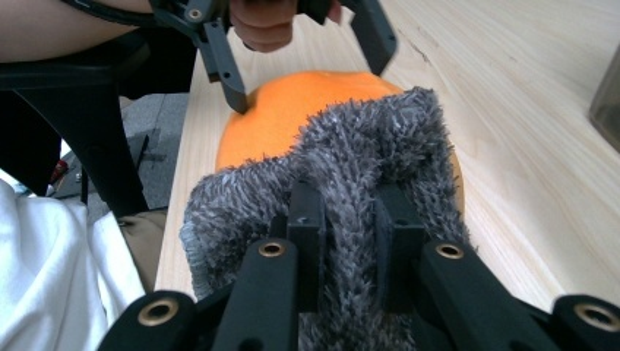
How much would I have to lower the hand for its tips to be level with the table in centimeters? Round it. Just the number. 9
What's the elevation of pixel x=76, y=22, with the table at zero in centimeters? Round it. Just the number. 9
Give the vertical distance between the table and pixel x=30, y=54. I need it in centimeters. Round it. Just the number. 7
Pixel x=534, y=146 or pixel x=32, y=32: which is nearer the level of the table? pixel x=534, y=146
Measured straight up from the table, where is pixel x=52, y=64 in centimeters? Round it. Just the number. 6
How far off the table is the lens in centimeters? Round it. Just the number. 18
